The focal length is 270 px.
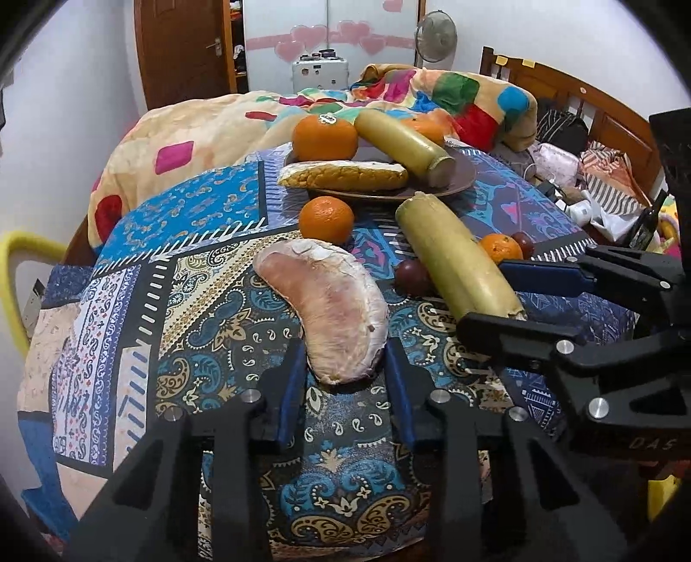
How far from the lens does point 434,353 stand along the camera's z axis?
122 millimetres

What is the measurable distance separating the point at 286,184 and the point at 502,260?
6.32 inches

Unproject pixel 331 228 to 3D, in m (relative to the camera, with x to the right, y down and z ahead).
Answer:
(-0.009, -0.031, 0.163)

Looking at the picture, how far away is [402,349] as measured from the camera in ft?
0.353

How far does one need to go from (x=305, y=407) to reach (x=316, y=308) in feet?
0.158

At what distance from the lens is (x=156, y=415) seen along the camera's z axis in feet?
0.320

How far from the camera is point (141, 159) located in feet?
1.405

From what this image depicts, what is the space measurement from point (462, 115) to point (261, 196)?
25.18 inches

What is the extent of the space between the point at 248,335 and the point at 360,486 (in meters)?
0.094

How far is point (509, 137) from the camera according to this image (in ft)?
1.984

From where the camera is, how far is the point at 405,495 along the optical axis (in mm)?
77

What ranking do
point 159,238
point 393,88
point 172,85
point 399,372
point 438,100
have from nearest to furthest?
point 399,372 < point 159,238 < point 438,100 < point 393,88 < point 172,85

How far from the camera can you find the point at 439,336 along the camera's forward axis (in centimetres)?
13.0

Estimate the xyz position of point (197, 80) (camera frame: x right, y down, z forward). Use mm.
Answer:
(-1348, -1793, 1605)

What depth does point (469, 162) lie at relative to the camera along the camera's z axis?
23.9cm

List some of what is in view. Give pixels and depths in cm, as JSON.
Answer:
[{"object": "colourful quilt", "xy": [432, 95], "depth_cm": 64.4}, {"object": "pink peeled pomelo wedge", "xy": [328, 303], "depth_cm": 12.8}]

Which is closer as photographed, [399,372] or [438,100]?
[399,372]

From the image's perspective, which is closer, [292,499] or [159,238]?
[292,499]
